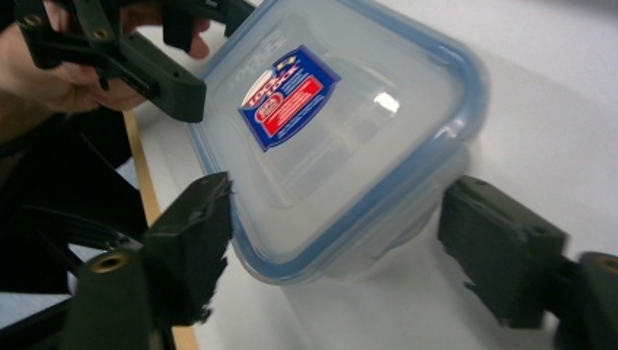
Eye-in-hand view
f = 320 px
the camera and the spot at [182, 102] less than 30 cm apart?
yes

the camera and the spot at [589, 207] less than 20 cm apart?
yes

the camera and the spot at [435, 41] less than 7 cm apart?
no

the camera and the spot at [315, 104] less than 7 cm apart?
no

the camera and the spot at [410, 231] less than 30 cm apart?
yes

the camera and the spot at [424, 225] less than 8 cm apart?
no

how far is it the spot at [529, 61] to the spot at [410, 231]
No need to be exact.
roughly 9 cm

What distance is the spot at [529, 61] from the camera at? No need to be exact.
roughly 13 cm

